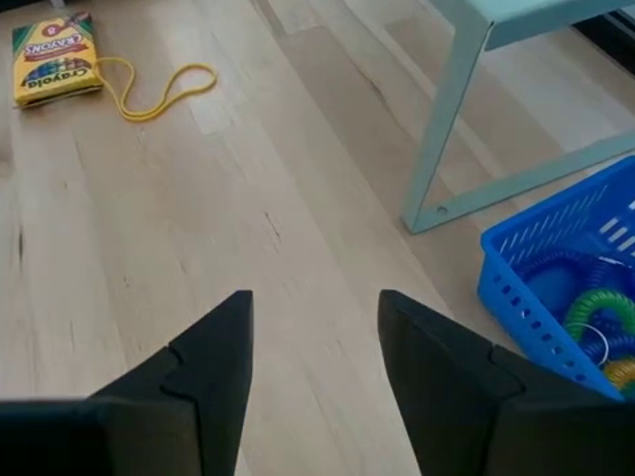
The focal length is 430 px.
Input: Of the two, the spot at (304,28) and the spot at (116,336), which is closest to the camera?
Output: The spot at (116,336).
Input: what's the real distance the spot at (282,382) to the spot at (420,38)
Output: Roughly 31.4 centimetres.
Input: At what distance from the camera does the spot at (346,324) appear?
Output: Roughly 26.0 centimetres.
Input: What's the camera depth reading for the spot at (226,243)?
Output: Roughly 28.4 centimetres.
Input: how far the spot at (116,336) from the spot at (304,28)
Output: Roughly 30.7 centimetres.
